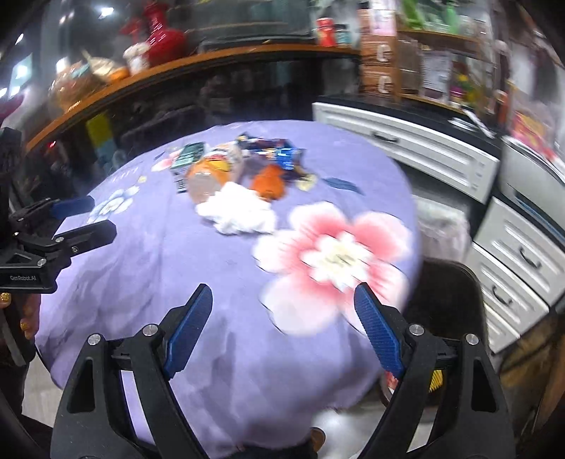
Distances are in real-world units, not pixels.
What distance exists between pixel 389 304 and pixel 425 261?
29.6 cm

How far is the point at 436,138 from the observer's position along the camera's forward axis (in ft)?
1.586

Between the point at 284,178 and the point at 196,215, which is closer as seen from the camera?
the point at 196,215

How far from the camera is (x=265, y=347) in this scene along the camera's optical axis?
0.452 ft

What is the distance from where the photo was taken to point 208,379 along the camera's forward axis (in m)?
0.119

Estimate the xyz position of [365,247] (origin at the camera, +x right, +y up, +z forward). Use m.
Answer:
(0.079, -0.019, 0.198)

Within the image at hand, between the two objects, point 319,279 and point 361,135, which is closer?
point 319,279

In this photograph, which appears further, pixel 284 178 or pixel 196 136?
pixel 196 136

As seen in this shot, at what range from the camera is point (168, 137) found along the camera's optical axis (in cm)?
141.9

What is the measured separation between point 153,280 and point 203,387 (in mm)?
123

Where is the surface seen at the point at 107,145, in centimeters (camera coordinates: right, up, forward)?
(-113.7, 53.7, 99.3)

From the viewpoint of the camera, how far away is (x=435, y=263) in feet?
1.176

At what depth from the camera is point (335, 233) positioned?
0.715 ft

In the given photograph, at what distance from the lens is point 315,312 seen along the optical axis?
0.156m

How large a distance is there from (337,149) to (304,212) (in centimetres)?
20.3

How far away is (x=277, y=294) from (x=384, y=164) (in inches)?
11.16

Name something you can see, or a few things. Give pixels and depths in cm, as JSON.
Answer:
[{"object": "dark bin", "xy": [448, 293], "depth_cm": 36.5}]

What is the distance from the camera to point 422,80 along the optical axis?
574mm
